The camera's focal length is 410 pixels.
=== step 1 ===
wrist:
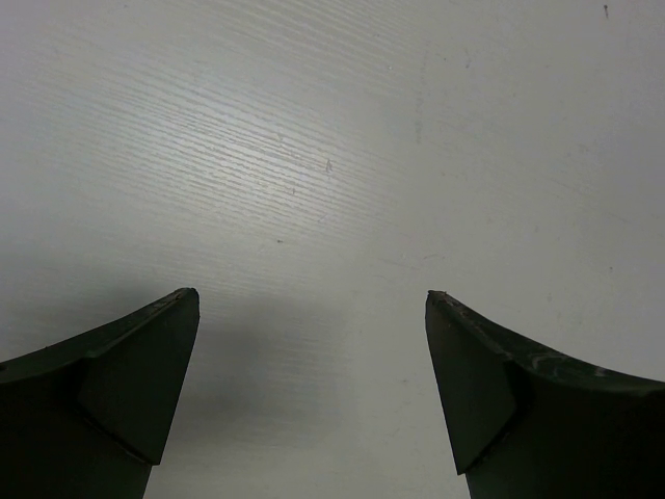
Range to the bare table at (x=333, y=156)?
The photo places the bare table at (x=333, y=156) at a depth of 236 millimeters.

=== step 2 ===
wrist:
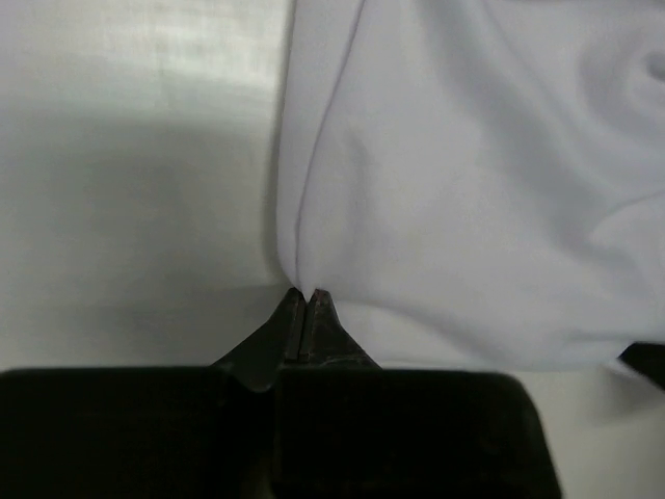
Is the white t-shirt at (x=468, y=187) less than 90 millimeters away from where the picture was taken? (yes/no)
no

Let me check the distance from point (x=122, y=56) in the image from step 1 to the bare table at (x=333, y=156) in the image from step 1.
The estimated distance from the bare table at (x=333, y=156) in the image from step 1 to point (x=122, y=56) in the image from step 1 is 117 millimeters.

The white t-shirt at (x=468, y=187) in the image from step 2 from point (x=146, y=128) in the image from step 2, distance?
The direct distance between the white t-shirt at (x=468, y=187) in the image from step 2 and point (x=146, y=128) in the image from step 2 works out to 113 millimeters.

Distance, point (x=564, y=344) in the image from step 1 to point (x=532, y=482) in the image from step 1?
Between point (x=564, y=344) in the image from step 1 and point (x=532, y=482) in the image from step 1, the distance is 282 millimeters.

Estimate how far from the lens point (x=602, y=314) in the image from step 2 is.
Looking through the camera, point (x=602, y=314) in the image from step 2 is about 188 millimeters away.

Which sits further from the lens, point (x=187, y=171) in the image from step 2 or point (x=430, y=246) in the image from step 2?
Of the two, point (x=430, y=246) in the image from step 2 and point (x=187, y=171) in the image from step 2, the farther is point (x=430, y=246) in the image from step 2.

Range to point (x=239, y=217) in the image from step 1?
The distance between the camera and point (x=239, y=217) in the image from step 1 comes out to 220 millimeters.

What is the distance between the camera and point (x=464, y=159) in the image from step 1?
Along the camera's viewing axis, point (x=464, y=159) in the image from step 1 is 268 millimeters out.

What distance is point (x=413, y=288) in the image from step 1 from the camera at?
Point (x=413, y=288) in the image from step 1 sits 261 millimeters from the camera.

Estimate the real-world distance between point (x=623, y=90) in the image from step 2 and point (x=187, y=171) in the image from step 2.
Taking depth into account, point (x=623, y=90) in the image from step 2 and point (x=187, y=171) in the image from step 2 are 162 millimeters apart.

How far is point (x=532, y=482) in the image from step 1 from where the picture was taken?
Looking through the camera, point (x=532, y=482) in the image from step 1 is about 76 millimeters away.

